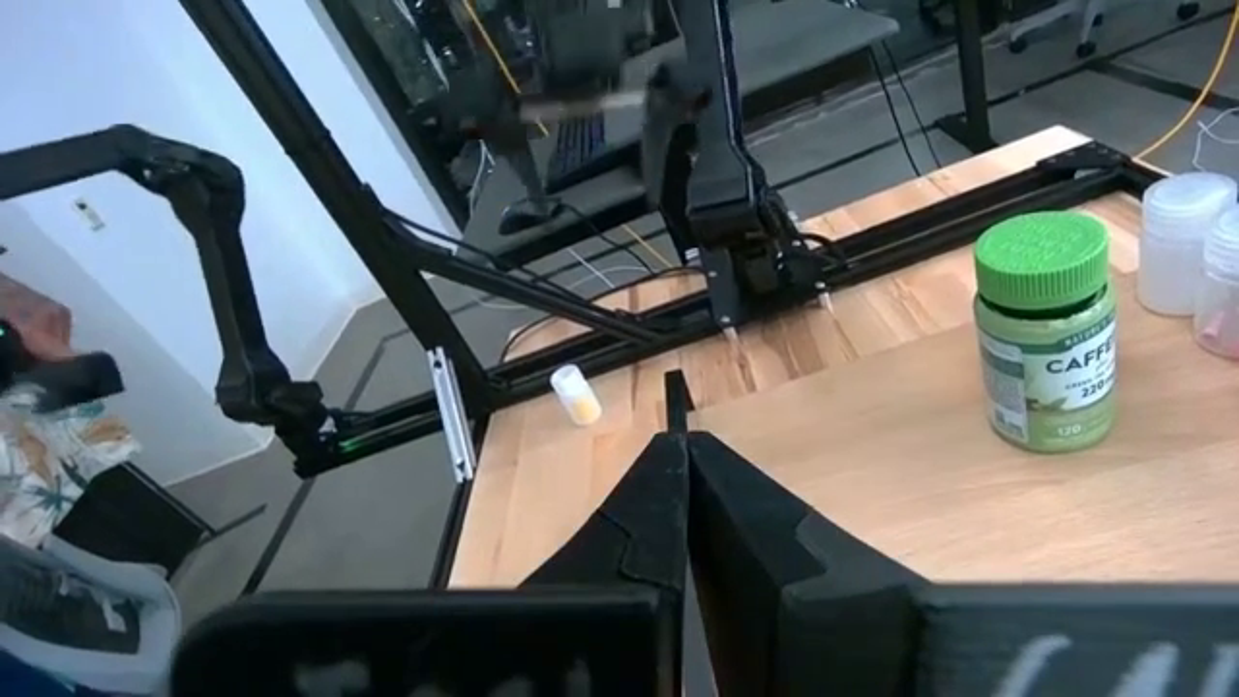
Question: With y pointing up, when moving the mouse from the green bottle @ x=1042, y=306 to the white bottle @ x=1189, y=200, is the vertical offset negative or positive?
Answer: positive

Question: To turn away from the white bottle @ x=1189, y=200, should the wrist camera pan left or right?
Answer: left

